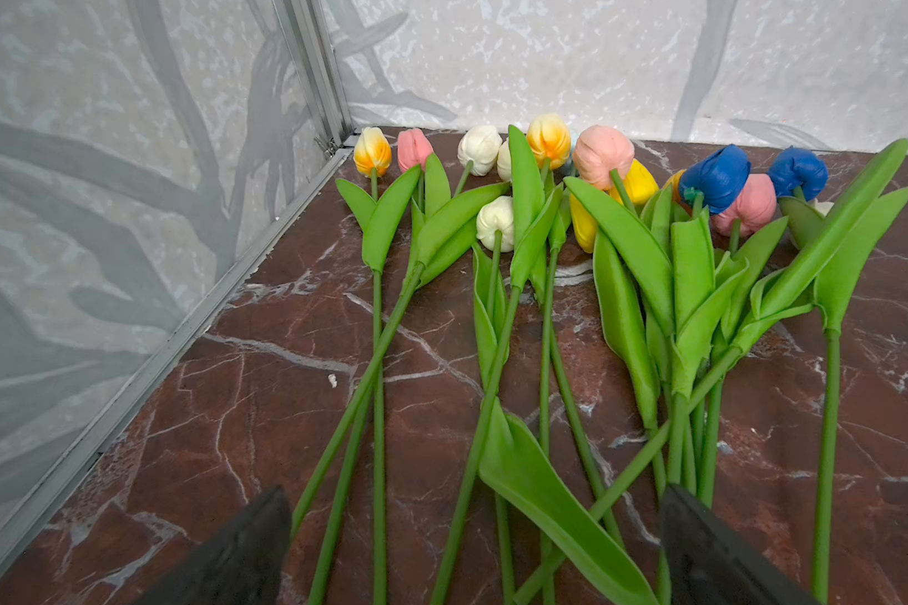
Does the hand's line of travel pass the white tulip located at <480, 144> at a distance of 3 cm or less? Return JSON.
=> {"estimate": false}
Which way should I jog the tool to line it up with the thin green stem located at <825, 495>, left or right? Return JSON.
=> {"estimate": "right"}
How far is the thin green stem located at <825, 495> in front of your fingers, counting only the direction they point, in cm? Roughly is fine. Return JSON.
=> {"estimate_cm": 4}
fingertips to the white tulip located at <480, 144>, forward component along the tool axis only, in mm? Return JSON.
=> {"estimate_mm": 272}
